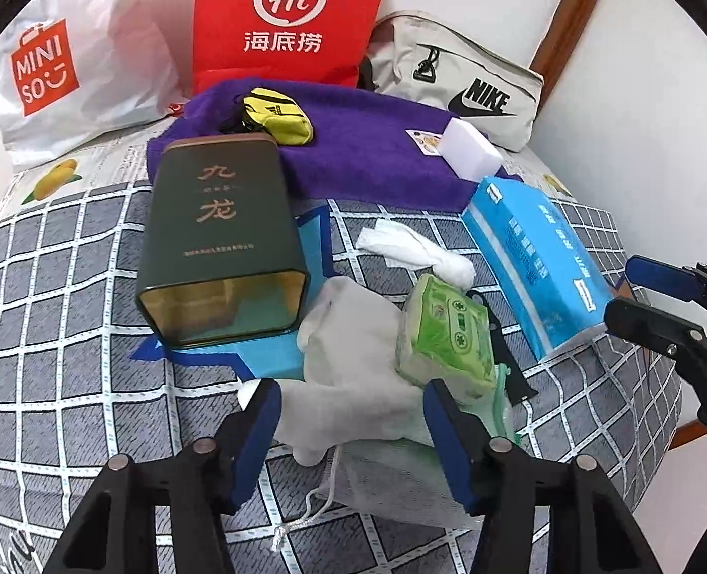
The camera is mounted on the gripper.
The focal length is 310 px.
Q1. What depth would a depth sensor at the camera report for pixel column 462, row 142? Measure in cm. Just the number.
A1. 30.8

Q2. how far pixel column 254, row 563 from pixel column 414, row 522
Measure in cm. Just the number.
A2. 8.4

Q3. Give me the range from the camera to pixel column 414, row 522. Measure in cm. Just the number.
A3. 12.4

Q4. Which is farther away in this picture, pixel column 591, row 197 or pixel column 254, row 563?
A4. pixel column 591, row 197

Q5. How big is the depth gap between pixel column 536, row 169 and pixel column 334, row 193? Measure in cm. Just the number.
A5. 23.5

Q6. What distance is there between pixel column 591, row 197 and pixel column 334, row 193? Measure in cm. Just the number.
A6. 64.0

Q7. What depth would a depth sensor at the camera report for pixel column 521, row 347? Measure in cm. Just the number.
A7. 21.4

